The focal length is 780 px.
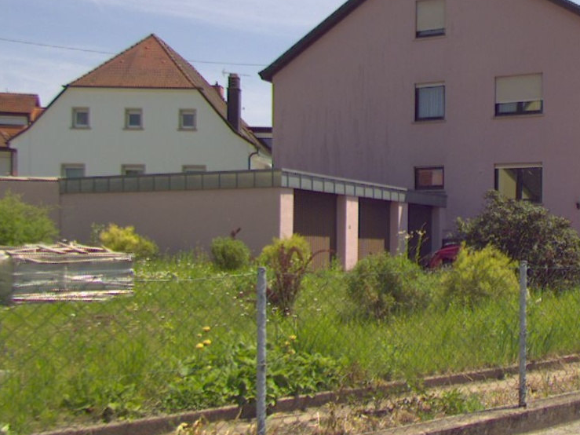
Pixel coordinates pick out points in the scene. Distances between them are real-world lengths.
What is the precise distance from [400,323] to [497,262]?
2.47 metres

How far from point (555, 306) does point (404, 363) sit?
389 centimetres

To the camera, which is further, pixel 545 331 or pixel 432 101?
pixel 432 101

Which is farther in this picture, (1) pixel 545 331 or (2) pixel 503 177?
(2) pixel 503 177

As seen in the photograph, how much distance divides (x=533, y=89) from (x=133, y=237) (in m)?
13.6

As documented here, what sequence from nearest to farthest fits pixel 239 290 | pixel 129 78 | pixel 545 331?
pixel 545 331 → pixel 239 290 → pixel 129 78

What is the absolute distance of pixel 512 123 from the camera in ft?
82.2

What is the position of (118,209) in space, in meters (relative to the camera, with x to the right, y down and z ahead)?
(-4.35, -0.19, 21.38)

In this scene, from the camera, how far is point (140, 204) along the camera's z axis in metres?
21.0

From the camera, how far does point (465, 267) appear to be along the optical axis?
33.6 feet

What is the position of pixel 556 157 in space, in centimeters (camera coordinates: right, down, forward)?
(858, -189, 2420)

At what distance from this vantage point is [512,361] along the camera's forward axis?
752 centimetres

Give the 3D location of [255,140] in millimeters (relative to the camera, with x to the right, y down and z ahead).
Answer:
(-2269, -5262, 57167)

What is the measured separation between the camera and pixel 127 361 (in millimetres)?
5996

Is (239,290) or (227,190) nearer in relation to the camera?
(239,290)

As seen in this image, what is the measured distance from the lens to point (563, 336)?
27.0 ft

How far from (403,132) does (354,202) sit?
706 cm

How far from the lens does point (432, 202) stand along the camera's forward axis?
25391 mm

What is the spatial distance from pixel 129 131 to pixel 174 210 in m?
28.4

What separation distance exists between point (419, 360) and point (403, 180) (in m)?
20.7

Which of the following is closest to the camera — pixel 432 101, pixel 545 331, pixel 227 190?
pixel 545 331

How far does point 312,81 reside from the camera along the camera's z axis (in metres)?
29.7

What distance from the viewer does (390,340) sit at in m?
7.20
